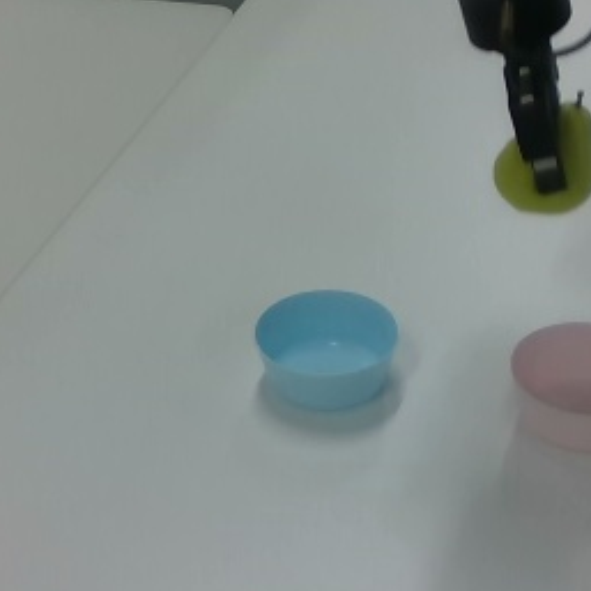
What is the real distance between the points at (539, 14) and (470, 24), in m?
0.050
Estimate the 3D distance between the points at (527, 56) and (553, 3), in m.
0.040
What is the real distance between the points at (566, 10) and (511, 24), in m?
0.046
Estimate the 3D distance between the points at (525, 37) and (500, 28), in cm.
1.9
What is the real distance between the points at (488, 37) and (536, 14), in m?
0.037
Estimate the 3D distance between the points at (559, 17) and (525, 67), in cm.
4.1
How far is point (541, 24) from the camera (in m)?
0.977
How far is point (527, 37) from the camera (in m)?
0.981
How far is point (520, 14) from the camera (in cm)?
97.1
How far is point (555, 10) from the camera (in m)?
0.978
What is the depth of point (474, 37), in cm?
100.2
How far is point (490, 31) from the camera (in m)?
0.986
